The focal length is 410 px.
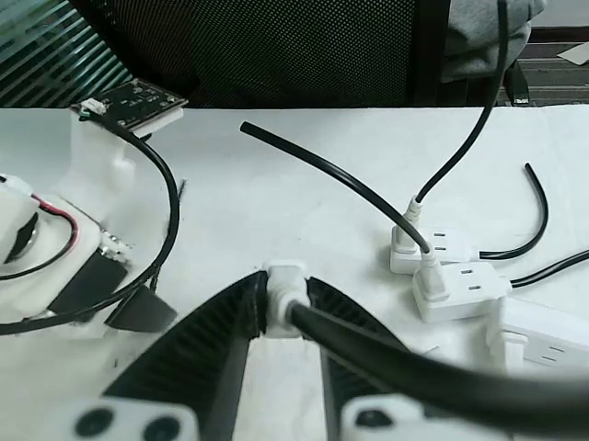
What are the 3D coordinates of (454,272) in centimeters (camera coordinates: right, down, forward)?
(9.4, 3.2, 25.7)

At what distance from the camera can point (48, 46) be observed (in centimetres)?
80.0

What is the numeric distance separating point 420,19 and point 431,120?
0.387 feet

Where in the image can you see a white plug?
(282,287)

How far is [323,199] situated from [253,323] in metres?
0.223

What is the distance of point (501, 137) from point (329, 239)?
0.183m

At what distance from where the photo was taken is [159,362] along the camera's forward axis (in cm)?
9.0

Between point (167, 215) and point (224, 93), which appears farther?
point (224, 93)

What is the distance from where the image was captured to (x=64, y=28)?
0.833 m

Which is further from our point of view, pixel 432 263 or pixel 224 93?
pixel 224 93

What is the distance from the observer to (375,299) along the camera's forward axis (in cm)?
27.0

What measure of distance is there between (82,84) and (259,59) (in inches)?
23.05

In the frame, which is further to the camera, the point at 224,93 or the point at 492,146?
the point at 224,93

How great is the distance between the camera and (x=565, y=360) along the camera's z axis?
0.735ft

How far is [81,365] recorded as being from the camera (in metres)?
0.263

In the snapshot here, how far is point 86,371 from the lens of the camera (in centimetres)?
25.9

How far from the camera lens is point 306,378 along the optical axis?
241 mm

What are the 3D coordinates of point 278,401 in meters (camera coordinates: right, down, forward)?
(-0.014, 0.101, 0.234)
